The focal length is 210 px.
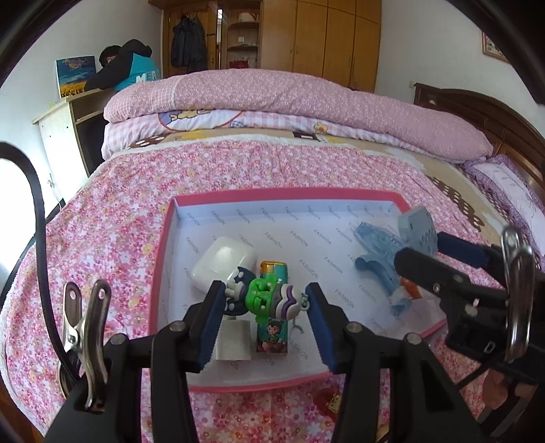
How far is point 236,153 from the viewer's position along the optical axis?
1.243 feet

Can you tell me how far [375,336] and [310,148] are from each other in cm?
46.3

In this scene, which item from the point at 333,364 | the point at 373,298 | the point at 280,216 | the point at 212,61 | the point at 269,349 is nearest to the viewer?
the point at 333,364

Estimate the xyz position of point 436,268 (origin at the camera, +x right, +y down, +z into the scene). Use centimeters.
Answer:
(9.5, 2.0, 8.4)

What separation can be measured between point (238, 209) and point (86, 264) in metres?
0.18

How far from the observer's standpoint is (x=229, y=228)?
21.2 centimetres

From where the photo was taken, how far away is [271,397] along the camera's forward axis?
4.68 inches

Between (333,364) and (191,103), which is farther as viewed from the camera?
(191,103)

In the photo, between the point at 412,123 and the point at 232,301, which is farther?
the point at 412,123

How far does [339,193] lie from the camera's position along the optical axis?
0.23 meters

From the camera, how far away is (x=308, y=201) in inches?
8.99

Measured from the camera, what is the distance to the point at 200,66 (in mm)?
2101

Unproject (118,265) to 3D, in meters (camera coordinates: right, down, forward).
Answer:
(-0.141, 0.032, 0.165)

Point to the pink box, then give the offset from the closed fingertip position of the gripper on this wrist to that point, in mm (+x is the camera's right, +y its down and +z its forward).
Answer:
(164, 238), offset (-86, -30, 37)

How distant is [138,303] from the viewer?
0.499 feet

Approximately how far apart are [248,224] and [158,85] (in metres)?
0.66

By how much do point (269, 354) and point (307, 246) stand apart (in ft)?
0.36

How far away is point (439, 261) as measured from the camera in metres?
0.09
